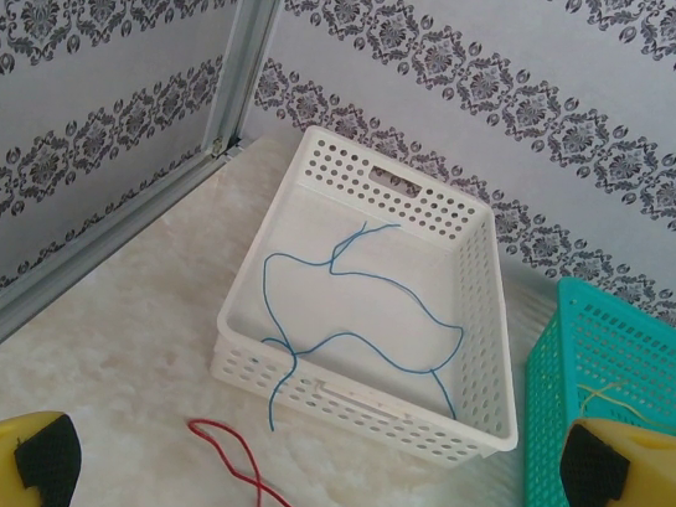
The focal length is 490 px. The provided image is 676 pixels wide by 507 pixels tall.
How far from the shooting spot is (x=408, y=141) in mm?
624

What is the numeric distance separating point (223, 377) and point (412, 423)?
0.522ft

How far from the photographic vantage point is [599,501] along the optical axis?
0.085 meters

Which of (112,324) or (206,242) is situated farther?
(206,242)

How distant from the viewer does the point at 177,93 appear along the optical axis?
547mm

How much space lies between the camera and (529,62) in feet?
1.737

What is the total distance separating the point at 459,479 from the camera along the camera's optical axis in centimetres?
43.8

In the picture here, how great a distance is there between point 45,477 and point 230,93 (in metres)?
0.617

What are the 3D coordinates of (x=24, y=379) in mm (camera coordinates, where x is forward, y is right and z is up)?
(349, -234, -94)

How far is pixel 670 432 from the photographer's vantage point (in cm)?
57.7

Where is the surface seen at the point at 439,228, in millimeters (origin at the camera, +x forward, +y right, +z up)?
(646, 132, 32)

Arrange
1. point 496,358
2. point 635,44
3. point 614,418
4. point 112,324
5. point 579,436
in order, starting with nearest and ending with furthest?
point 579,436, point 112,324, point 496,358, point 635,44, point 614,418

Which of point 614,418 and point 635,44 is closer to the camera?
point 635,44

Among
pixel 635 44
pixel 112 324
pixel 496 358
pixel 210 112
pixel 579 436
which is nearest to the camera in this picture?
pixel 579 436

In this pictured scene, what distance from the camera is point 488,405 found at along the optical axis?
0.434 metres

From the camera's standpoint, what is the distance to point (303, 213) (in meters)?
0.599

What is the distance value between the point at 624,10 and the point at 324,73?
0.320 m

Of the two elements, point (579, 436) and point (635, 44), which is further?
point (635, 44)

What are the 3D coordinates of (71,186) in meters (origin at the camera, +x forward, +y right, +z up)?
(0.454, -0.255, 0.064)

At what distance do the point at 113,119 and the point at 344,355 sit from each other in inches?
12.60

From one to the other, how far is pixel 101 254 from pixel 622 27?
1.821ft

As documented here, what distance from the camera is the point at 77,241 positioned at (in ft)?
1.589

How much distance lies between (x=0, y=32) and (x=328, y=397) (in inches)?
13.34
